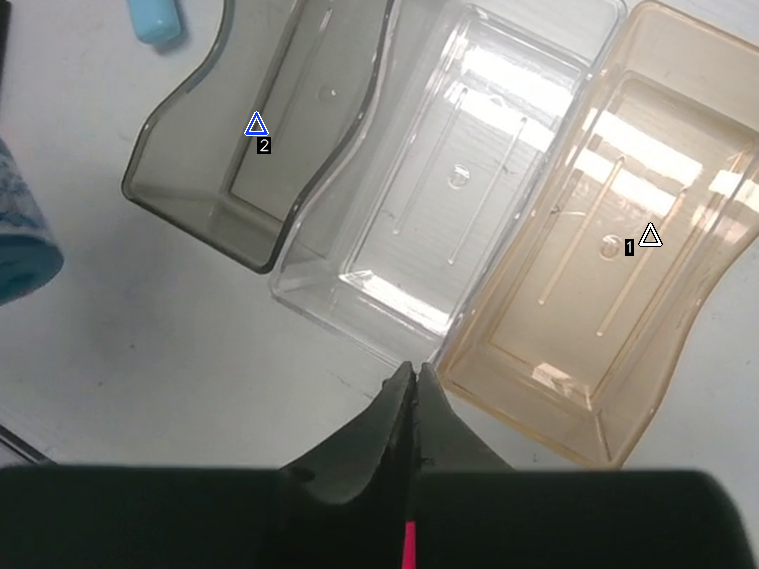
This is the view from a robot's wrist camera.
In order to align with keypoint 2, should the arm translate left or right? left
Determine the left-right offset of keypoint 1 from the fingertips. right 10.5cm
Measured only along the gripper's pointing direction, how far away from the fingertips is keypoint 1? 11.1cm
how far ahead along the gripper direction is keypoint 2 18.0cm
